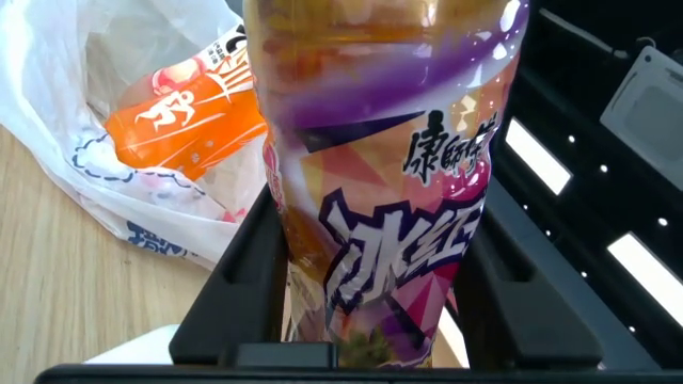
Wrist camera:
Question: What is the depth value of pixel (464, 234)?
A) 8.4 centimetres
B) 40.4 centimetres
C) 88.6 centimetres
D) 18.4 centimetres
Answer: A

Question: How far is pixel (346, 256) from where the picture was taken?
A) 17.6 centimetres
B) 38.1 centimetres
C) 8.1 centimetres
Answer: C

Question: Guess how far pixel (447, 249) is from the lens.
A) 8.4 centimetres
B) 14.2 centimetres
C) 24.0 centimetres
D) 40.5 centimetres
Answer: A

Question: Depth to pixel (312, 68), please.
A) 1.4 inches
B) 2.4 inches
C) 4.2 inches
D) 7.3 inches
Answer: B

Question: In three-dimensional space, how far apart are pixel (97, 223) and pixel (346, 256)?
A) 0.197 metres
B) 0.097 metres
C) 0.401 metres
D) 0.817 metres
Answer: A

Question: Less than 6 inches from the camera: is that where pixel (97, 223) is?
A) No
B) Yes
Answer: A

